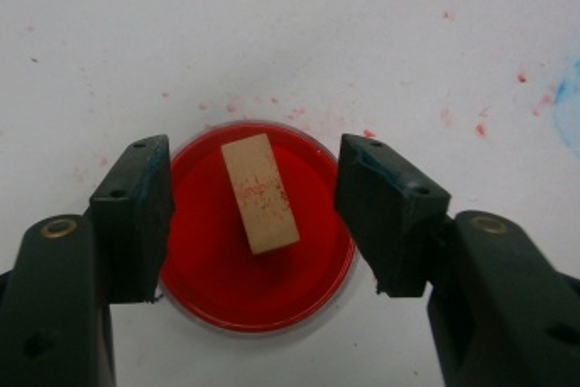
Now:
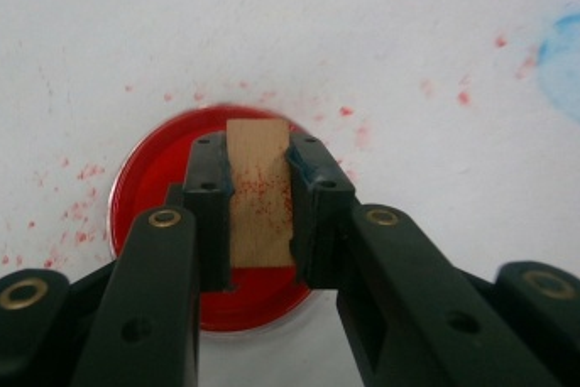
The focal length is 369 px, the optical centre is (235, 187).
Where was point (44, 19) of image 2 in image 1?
[88, 20]
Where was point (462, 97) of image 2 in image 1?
[479, 129]
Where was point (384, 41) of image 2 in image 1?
[411, 68]
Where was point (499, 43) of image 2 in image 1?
[520, 78]
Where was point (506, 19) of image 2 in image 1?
[530, 56]
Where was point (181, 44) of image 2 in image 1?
[218, 56]
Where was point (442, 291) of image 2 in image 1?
on the gripper
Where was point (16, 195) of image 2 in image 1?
[57, 189]
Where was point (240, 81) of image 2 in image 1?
[272, 97]
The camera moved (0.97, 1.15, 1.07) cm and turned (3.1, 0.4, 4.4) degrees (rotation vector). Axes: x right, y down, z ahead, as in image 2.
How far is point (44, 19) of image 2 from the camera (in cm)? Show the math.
Same point in image 1: (88, 20)
Lens distortion: small
Corrected for the turn = (88, 20) rotated by (-3.1, -0.4, -4.4) degrees = (77, 55)
Disparity in y = 55 - 19 = 36 px
Pixels from centre = 55 - 187 = -132 px
Depth = (focal length * move down - pixels from centre * move ahead) / disparity = (369 * 1.15 - (-132) * 1.07) / 36 = (424.35 - (-141.24)) / 36 = 565.59 / 36 = 15.7 cm
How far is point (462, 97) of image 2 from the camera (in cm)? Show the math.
Same point in image 1: (479, 129)
Lens distortion: small
Corrected for the turn = (479, 129) rotated by (-3.1, -0.4, -4.4) degrees = (469, 131)
Disparity in y = 131 - 97 = 34 px
Pixels from centre = 131 - 187 = -56 px
Depth = (focal length * move down - pixels from centre * move ahead) / disparity = (369 * 1.15 - (-56) * 1.07) / 34 = (424.35 - (-59.92)) / 34 = 484.27 / 34 = 14.2 cm
